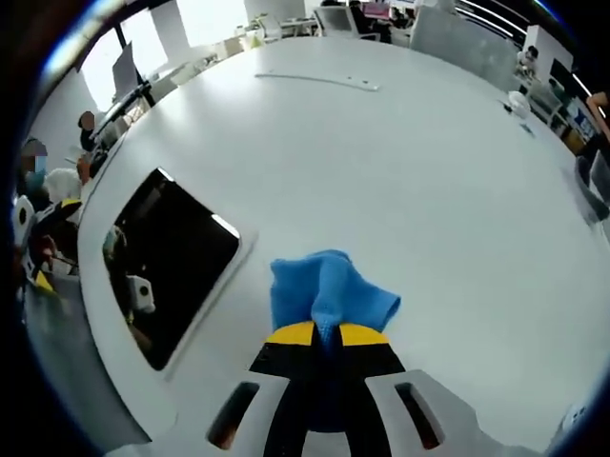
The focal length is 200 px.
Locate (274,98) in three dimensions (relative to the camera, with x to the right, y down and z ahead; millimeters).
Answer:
(-73, -221, 272)

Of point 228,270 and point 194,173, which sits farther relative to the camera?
point 194,173

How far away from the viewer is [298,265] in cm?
12.6

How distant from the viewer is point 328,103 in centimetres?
24.9

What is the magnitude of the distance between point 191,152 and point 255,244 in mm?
192

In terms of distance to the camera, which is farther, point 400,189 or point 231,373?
point 400,189

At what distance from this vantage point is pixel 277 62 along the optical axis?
0.400 metres

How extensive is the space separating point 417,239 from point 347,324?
9.1 centimetres

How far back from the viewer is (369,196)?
169mm

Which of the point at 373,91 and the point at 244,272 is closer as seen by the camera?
the point at 244,272

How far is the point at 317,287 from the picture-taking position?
0.120m

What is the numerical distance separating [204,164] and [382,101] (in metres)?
0.268

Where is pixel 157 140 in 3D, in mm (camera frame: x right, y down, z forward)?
(-320, -185, 274)

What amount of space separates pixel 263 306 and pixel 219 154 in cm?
18.9

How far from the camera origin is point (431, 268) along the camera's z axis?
13.7cm

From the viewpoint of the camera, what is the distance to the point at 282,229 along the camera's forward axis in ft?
0.527

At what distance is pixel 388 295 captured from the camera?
0.382 ft
